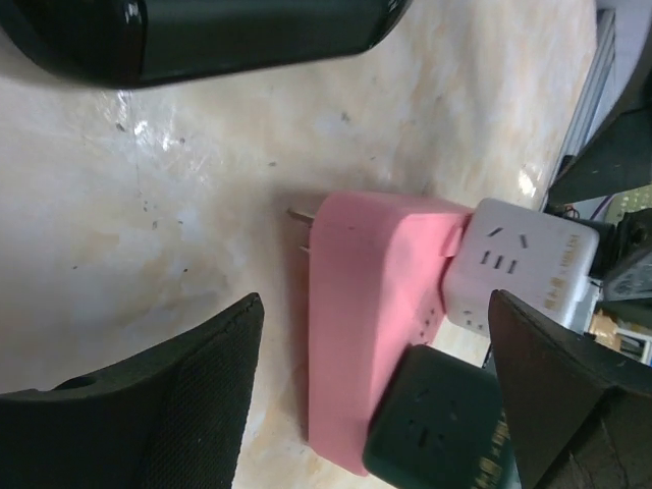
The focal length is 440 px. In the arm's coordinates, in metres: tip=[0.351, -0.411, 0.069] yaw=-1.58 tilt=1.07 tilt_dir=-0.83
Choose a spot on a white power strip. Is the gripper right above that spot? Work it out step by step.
White power strip: pixel (526, 252)
Spot straight below the gripper: (339, 291)
Offset right in the image: about 0.086 m
Offset up in the image: about 0.003 m
Image right, in the arm's axes = (cos(yaw), sin(yaw)) = (cos(-1.58), sin(-1.58)) = (-0.009, -1.000)
Image up, in the arm's axes = (-sin(yaw), cos(yaw)) = (1.000, -0.009)
Move = offset right * image right + offset up * image up = 0.086 * (-0.009, -1.000) + 0.003 * (1.000, -0.009) = (0.002, -0.086) m
Goal = tip + move = (0.351, -0.411) + (0.002, -0.086) = (0.353, -0.497) m
Length of the move = sqrt(0.002^2 + (-0.086)^2) = 0.086 m
Lined up (within 0.02 m)? 0.086 >= 0.02, so no
